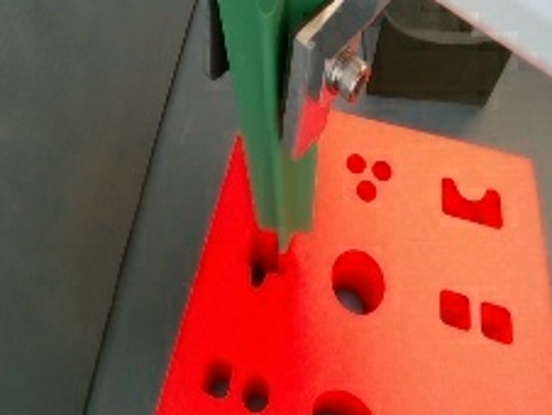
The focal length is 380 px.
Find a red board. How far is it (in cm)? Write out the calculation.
Pixel: (411, 328)
Edges: (191, 296), (548, 296)
Size in pixels = 548 − 191 = 357 px
True size ≈ 23.4 cm
Distance = focal length × true size ÷ size in pixels = 380 × 23.4 ÷ 357 = 24.9 cm
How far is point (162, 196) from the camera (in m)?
0.358
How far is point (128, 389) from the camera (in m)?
0.284
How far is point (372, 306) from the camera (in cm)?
28.0
